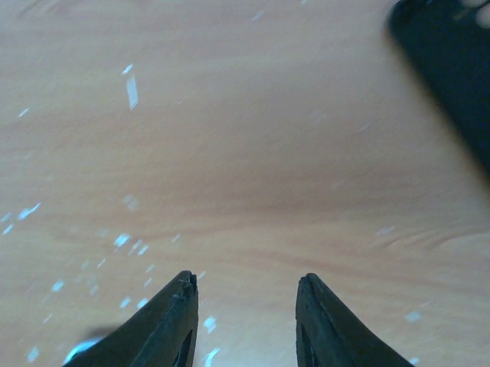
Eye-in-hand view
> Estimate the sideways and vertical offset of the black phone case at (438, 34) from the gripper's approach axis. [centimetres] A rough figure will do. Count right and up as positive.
12, 7
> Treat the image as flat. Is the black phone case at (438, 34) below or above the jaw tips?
above
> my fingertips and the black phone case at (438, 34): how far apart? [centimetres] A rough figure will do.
19
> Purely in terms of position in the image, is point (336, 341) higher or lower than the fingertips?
lower
